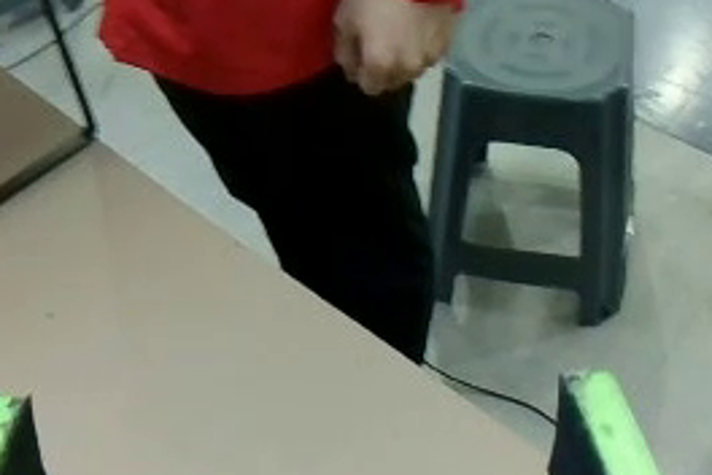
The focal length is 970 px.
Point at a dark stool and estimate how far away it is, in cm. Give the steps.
Position in the image: (540, 66)
Opposite edges: (435, 145), (632, 160)
Apparent size = √((632 − 435)² + (160 − 145)²) = 198 px
Real size ≈ 27.8 cm
Depth = focal length × real size / apparent size = 970 × 27.8 / 198 = 136.2 cm
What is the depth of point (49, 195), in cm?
54.3
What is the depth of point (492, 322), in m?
1.420
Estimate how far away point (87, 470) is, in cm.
40.5
